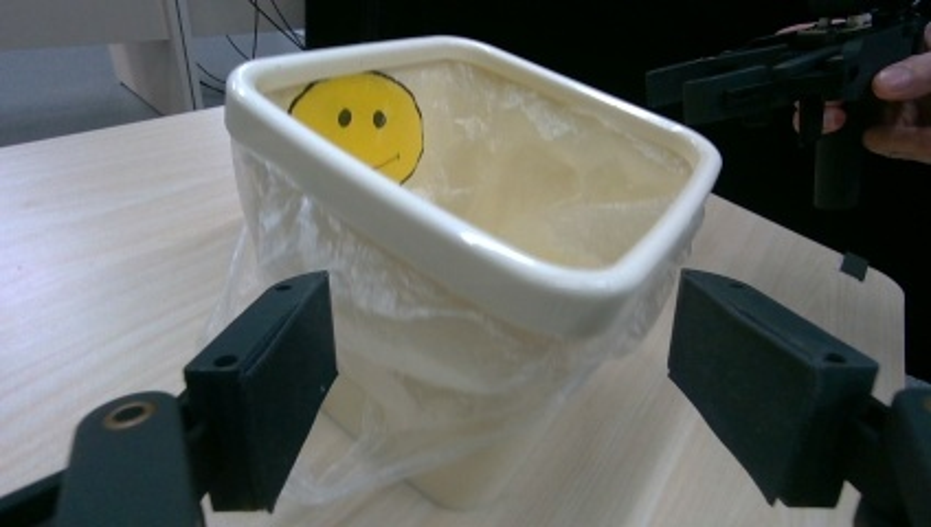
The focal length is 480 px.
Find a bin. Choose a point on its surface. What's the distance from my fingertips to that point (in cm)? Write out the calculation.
Where the fingertips would meet: at (506, 295), depth ≈ 11.4 cm
Bin: at (501, 253), depth ≈ 12.4 cm
Ahead = object depth - fingertip depth = 12.4 - 11.4 = 1.0 cm
Right of the fingertips ≈ 0.0 cm
Down from the fingertips ≈ -1.0 cm
Total distance = √(ahead² + right² + down²) = √(1.0² + 0.0² + (-1.0)²) = 1.4 cm
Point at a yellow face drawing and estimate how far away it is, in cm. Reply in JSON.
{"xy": [356, 108], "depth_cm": 22.0}
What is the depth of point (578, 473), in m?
0.24
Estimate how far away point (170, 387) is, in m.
0.23
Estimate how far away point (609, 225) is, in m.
0.25
